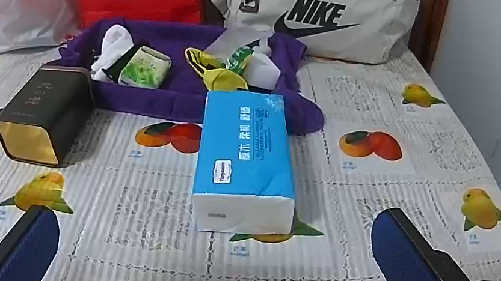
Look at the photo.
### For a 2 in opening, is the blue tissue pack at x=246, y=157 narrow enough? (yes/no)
no

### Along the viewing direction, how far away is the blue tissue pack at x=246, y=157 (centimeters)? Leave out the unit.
33

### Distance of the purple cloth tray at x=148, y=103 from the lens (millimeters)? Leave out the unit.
465

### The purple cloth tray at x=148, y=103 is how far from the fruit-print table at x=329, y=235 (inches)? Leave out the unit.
11

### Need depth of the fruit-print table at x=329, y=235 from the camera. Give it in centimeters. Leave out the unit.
32

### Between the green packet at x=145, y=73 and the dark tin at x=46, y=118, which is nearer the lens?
dark tin

